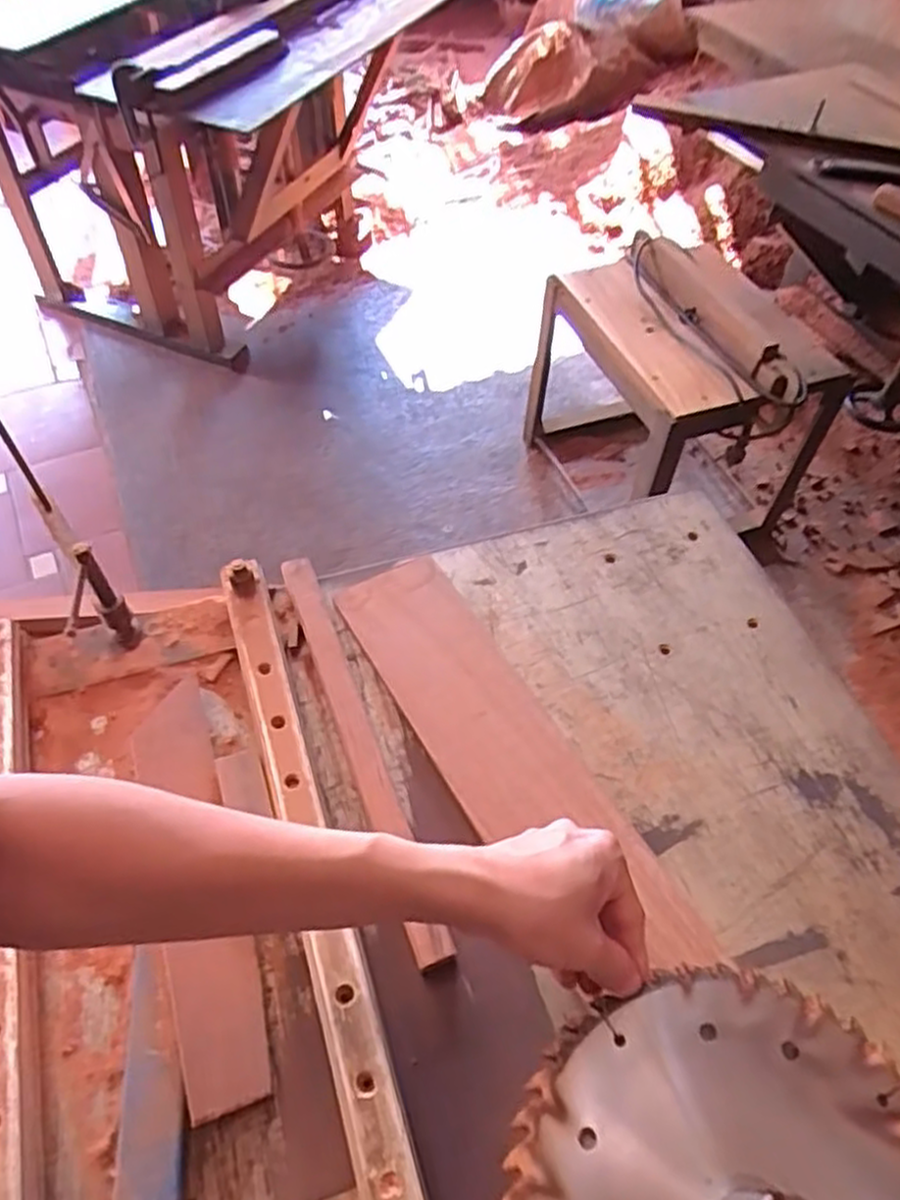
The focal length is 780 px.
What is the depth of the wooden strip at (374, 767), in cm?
61.6
